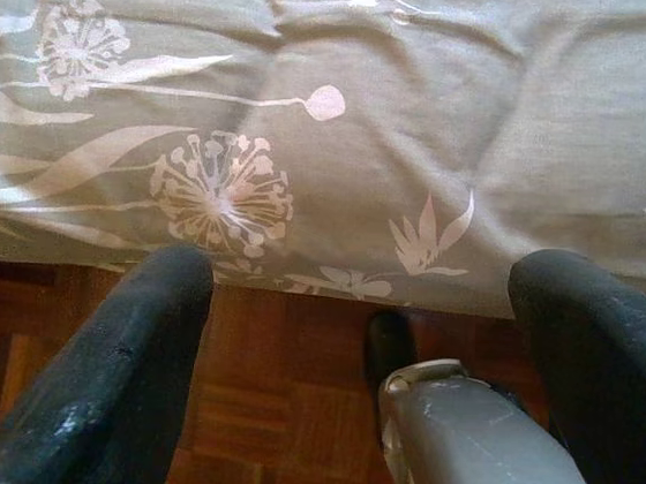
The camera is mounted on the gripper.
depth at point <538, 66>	25 cm
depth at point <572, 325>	8 cm
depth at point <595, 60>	24 cm
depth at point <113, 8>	26 cm
